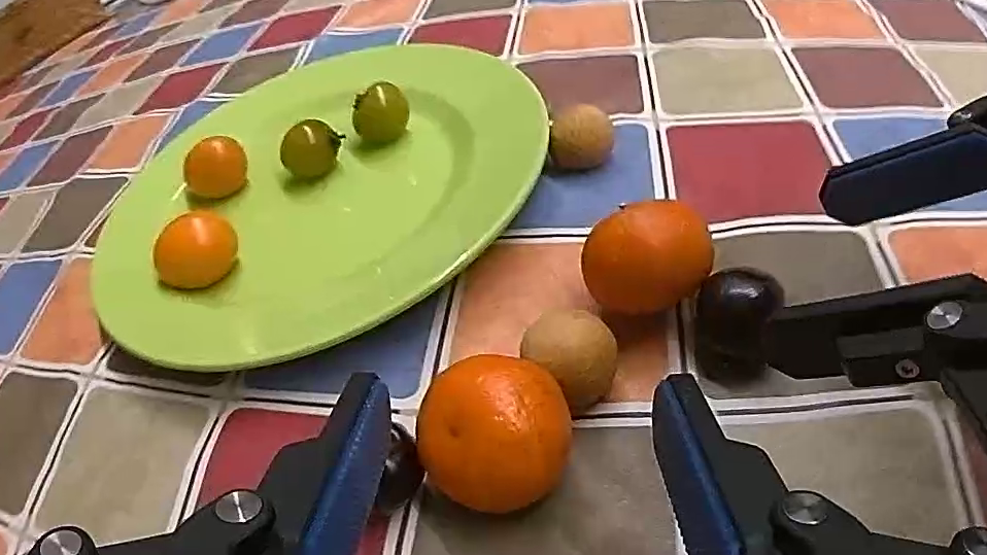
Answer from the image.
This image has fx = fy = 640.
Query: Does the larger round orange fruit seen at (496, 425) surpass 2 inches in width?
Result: no
